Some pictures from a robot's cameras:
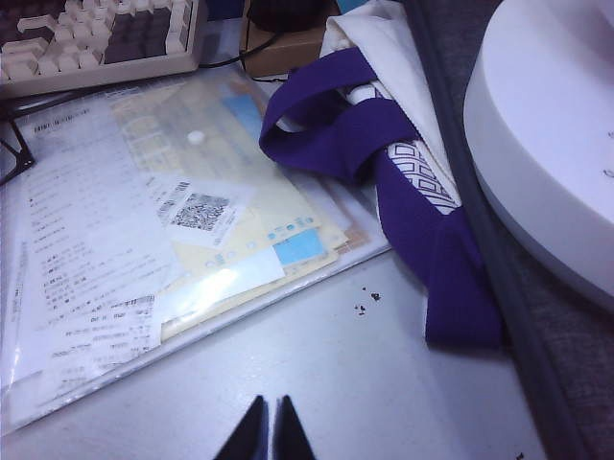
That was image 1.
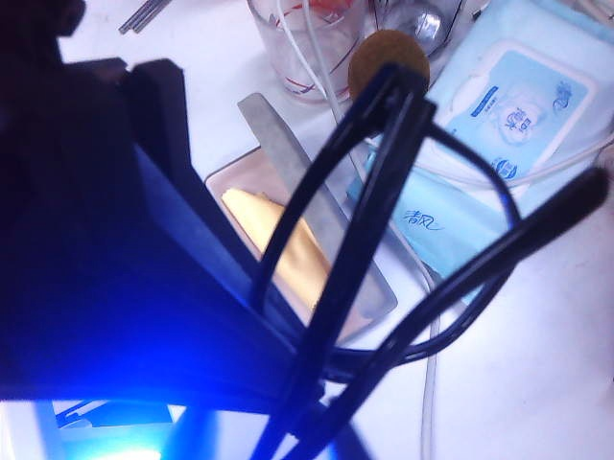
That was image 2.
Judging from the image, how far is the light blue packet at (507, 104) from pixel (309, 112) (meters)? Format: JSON {"value_m": 0.151}
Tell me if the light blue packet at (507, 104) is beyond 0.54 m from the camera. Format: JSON {"value": false}
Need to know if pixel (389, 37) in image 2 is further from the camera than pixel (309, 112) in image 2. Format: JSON {"value": false}
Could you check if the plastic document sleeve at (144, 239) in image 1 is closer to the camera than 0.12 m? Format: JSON {"value": false}
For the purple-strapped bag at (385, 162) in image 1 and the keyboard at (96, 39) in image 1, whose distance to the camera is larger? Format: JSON {"value": "keyboard"}
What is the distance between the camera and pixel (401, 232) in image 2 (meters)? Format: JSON {"value_m": 0.293}
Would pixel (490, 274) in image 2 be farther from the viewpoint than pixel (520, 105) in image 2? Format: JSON {"value": false}
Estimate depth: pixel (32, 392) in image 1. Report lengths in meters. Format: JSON {"value_m": 0.205}
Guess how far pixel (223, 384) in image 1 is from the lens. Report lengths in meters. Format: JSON {"value_m": 0.203}
